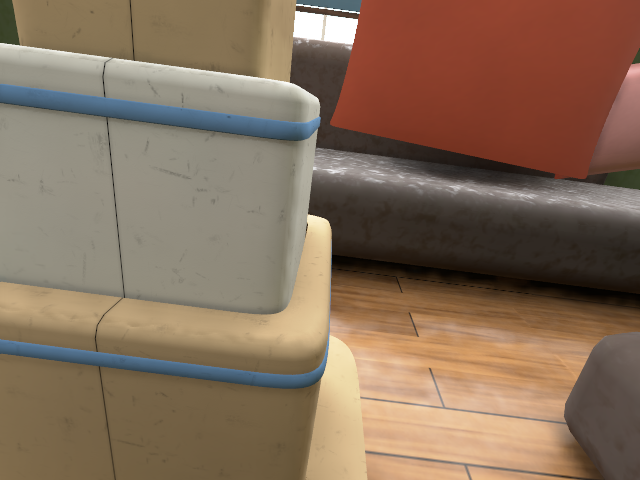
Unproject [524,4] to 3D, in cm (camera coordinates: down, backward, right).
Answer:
(-73.2, -105.7, 63.5)

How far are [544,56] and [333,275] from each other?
1045 millimetres

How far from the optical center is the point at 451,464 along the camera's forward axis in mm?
695

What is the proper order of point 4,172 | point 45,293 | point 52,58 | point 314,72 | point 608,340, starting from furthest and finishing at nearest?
point 314,72 → point 608,340 → point 45,293 → point 4,172 → point 52,58

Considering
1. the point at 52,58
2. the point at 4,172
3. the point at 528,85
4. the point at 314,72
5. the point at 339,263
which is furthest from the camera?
the point at 314,72

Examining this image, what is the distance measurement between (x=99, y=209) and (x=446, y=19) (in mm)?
1244

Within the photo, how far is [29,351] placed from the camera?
0.801ft

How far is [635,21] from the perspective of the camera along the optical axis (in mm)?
1033

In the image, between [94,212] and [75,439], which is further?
[75,439]

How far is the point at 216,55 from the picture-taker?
23.9 centimetres

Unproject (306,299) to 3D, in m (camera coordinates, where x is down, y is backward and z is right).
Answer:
(0.052, -0.300, -0.012)

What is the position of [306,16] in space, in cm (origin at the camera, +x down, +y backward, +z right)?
(-187.0, -284.7, -11.3)

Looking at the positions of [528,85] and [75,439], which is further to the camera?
[528,85]

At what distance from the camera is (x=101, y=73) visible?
0.698 ft

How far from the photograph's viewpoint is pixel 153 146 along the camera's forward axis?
227 millimetres

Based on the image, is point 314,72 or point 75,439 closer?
point 75,439

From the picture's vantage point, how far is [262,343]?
0.797ft

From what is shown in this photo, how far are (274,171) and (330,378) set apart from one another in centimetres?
47.6

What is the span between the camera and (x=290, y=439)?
27.3 cm

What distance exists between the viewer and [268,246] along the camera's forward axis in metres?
0.252

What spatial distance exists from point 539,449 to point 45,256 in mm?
965

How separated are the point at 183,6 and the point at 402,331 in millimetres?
1052

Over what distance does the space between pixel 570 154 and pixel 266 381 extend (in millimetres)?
1368
